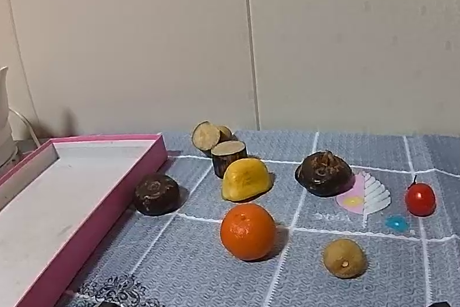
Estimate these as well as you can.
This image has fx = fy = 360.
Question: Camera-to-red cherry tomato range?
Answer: 11.0 in

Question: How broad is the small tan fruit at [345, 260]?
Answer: 1.1 in

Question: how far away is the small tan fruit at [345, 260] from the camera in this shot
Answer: 8.9 in

